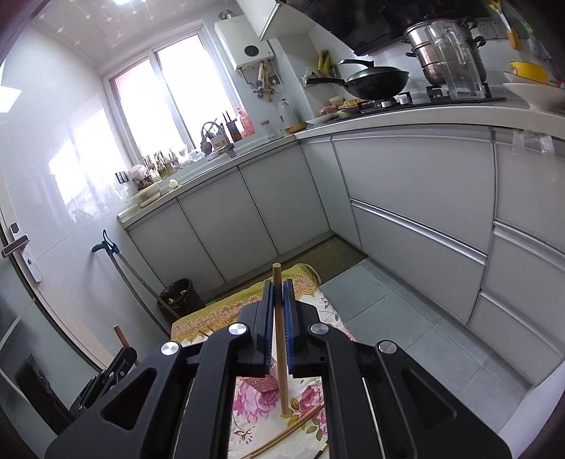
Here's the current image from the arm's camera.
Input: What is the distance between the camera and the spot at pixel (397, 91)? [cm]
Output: I'd say 68.1 centimeters.
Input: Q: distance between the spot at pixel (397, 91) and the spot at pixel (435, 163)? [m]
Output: Roughly 0.498 meters in a straight line.
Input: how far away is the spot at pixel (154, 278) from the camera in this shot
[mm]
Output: 1214 millimeters.
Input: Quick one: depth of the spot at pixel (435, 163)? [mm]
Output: 437 millimeters.
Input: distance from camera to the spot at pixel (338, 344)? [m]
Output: Maybe 0.071 meters.
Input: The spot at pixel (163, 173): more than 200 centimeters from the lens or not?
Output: nope
